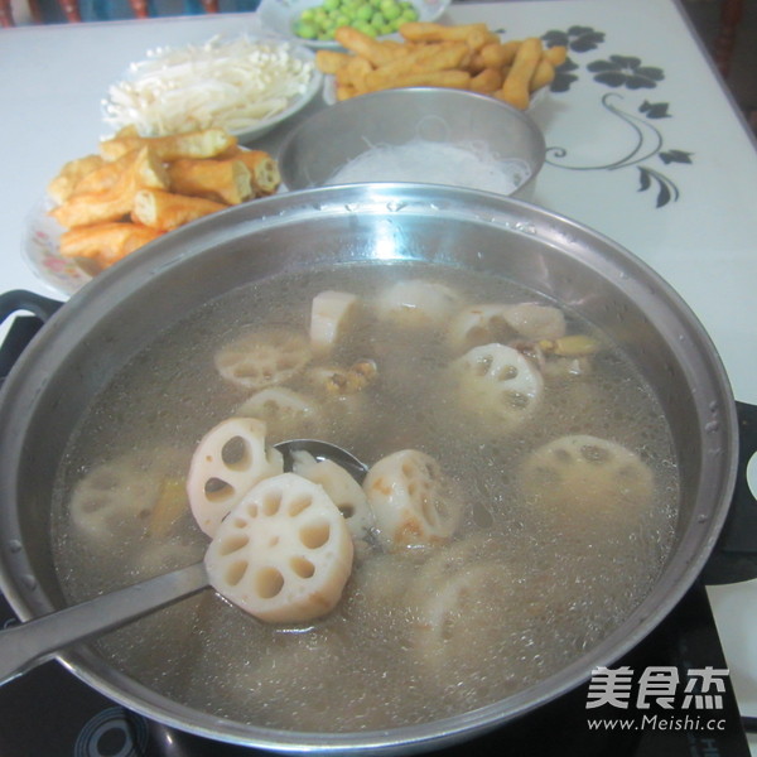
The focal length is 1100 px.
Please estimate the real-world length of the white plate at pixel 274,119, taking its longest visible dimension. I need it in centimetres. Round it. Answer in JSON. Answer: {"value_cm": 21}
